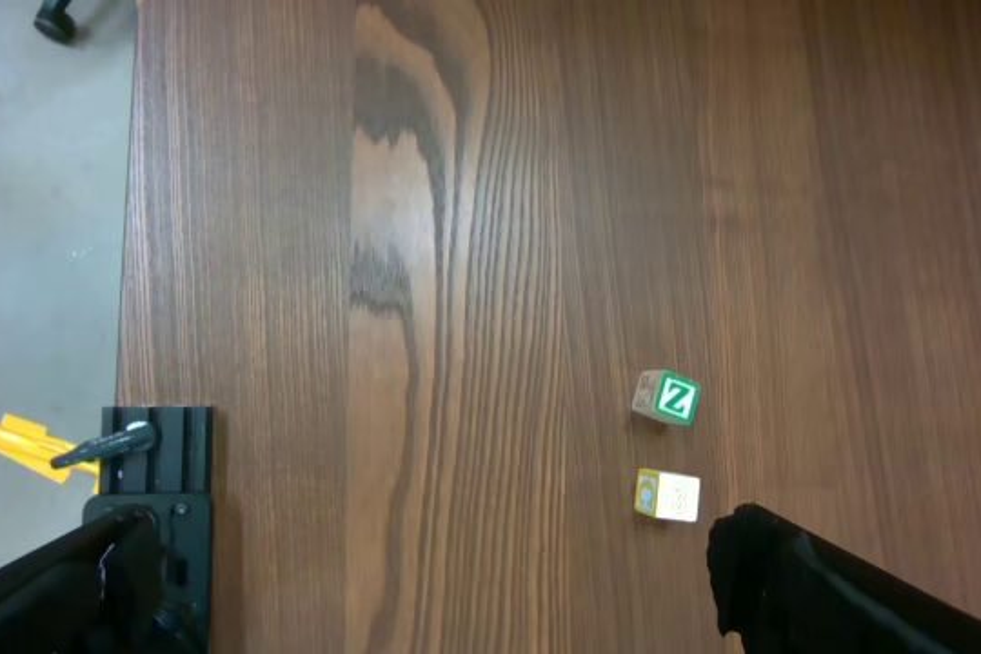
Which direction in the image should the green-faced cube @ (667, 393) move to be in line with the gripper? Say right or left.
left
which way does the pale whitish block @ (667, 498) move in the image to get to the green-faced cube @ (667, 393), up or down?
up
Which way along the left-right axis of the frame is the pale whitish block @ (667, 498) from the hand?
right
